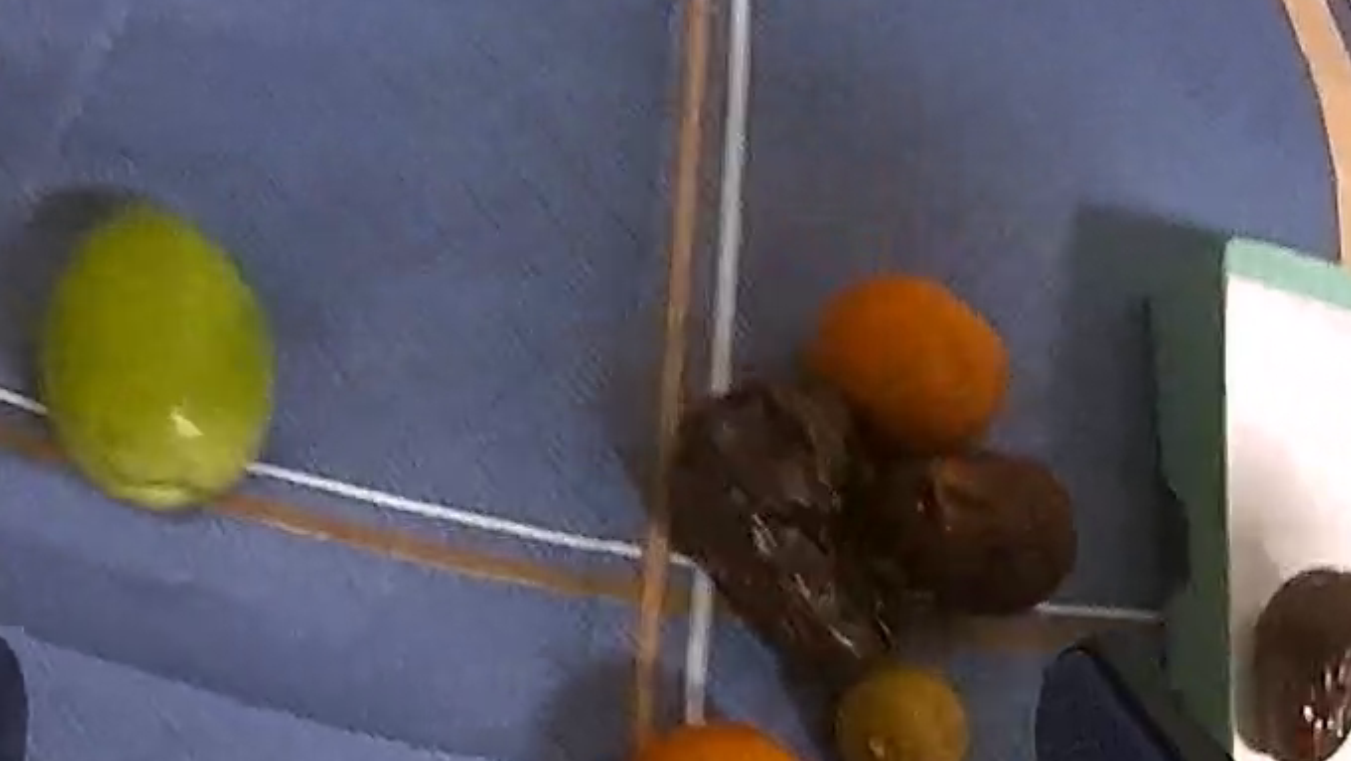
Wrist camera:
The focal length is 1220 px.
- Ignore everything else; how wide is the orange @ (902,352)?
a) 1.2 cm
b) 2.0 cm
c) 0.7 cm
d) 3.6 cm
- d
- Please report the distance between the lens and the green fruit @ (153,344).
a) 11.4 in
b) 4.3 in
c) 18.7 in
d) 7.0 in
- d
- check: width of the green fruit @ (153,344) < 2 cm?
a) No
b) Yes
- a
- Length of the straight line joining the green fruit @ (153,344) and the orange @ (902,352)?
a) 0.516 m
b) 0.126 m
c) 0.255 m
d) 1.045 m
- b
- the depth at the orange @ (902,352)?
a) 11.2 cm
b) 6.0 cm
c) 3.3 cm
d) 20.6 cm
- d
